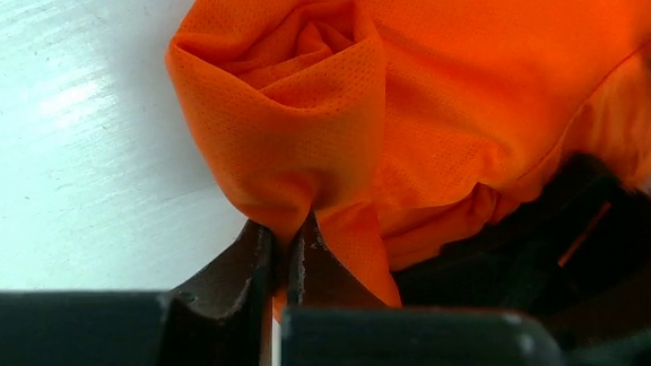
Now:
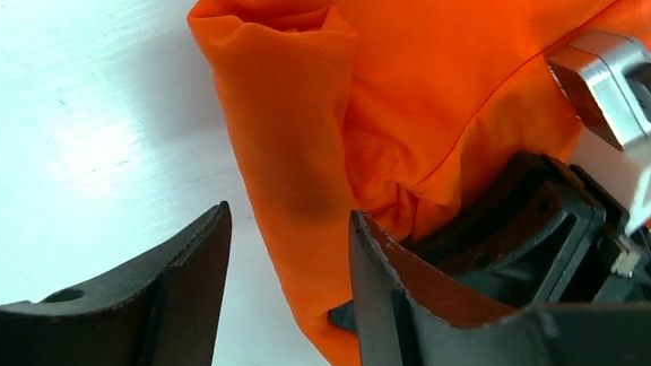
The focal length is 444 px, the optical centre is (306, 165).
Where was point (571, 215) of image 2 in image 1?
moved
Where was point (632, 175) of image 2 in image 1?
moved
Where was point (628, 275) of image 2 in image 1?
out of view
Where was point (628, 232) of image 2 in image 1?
moved
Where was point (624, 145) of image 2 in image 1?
moved
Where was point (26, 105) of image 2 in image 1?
out of view
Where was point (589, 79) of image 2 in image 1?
moved
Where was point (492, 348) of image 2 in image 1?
on the gripper
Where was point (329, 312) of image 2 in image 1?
hidden
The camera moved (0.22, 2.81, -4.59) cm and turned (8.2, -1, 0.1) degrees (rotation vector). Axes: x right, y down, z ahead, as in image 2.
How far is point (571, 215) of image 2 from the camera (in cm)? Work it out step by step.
In image 1: it moved, so can't triangulate
Depth: about 16.6 cm
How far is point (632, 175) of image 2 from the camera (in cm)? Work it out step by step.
In image 1: it moved, so can't triangulate
Depth: about 16.5 cm
